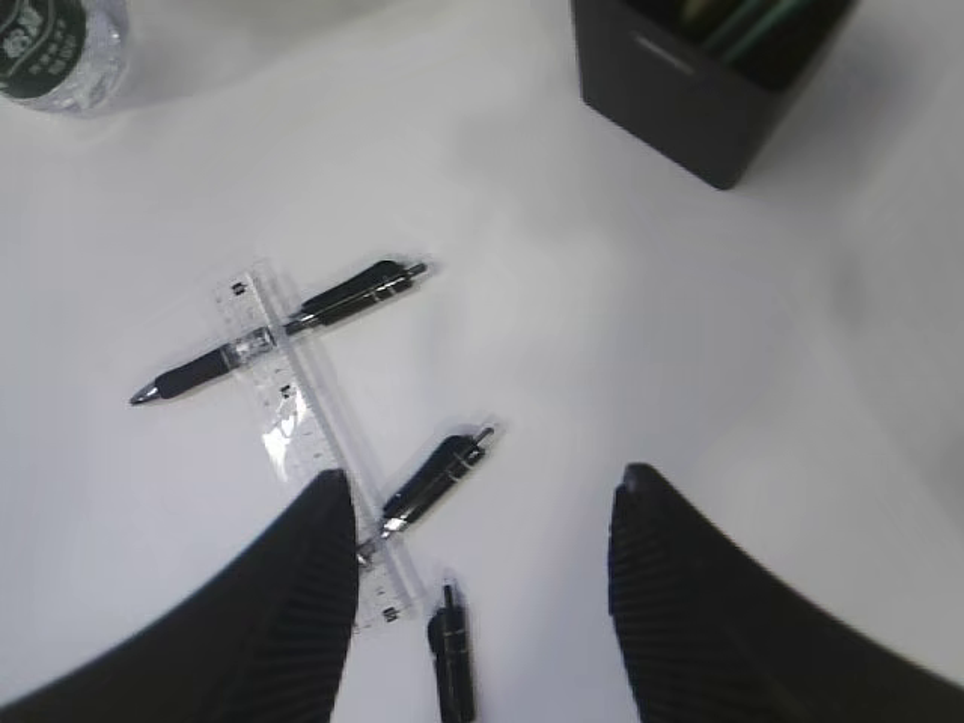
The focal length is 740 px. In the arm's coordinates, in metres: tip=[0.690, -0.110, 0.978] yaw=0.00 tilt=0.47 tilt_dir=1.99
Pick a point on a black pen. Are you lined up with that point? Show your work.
Black pen: at (386, 279)
Spot straight below the gripper: (558, 394)
Gap right in the image ~ -0.073 m
Gap up in the image ~ 0.048 m
Image right, in the arm's axes = (cos(yaw), sin(yaw)) = (cos(0.00), sin(0.00)) = (1.000, 0.000)
Image up, in the arm's axes = (-sin(yaw), cos(yaw)) = (0.000, 1.000)
Move = gap right * image right + gap up * image up = -0.073 * (1.000, 0.000) + 0.048 * (0.000, 1.000) = (-0.073, 0.048) m
Goal = tip + move = (0.690, -0.110) + (-0.073, 0.048) = (0.617, -0.062) m
Distance to move = sqrt((-0.073)**2 + 0.048**2) = 0.087 m
Lined up (within 0.02 m)? 0.087 >= 0.02, so no
